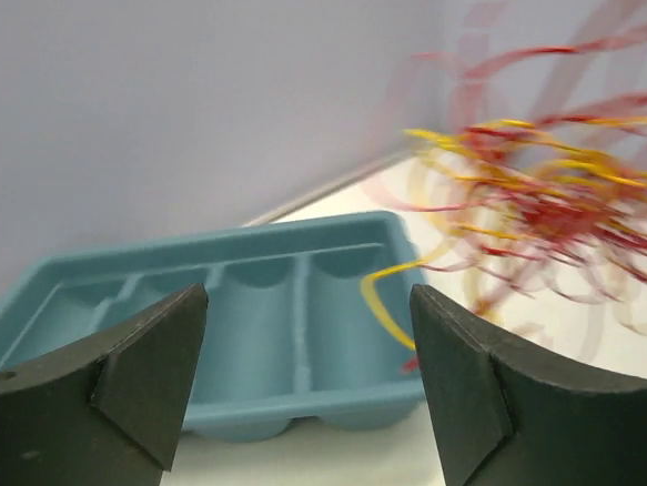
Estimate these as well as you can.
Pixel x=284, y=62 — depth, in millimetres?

732 mm

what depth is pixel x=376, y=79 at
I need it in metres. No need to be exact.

0.87 m

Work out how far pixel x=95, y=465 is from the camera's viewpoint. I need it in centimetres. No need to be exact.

8 cm

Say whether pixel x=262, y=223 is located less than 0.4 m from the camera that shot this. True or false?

false

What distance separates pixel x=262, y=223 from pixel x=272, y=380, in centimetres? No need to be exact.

38 cm

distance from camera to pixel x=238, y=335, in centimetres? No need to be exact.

54 cm

